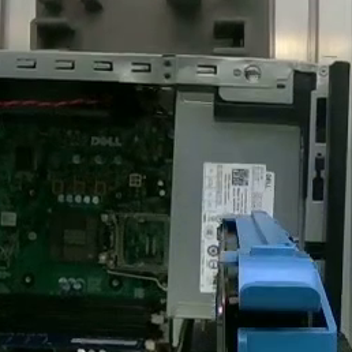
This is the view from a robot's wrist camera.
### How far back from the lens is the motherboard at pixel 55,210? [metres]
0.478 m

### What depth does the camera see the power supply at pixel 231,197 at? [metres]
0.324 m

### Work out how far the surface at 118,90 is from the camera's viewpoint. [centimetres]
34.4 cm

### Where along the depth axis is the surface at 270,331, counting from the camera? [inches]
4.5 in

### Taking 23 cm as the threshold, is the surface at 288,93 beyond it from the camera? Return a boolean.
true

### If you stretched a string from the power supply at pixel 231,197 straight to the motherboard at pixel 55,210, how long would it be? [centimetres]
20.6 cm

